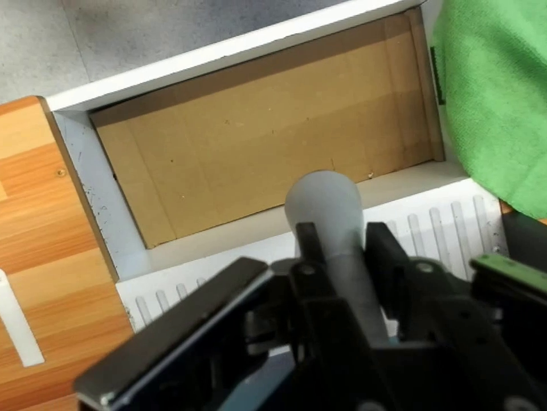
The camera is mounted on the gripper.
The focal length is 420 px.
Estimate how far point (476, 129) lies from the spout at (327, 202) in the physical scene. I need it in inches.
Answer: 8.3 in
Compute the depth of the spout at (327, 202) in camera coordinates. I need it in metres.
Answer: 0.181 m
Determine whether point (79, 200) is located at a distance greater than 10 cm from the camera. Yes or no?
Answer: yes
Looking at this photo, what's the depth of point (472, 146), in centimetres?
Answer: 33.6 cm
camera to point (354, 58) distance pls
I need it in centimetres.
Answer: 40.9 cm
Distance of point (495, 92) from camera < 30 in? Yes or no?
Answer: yes
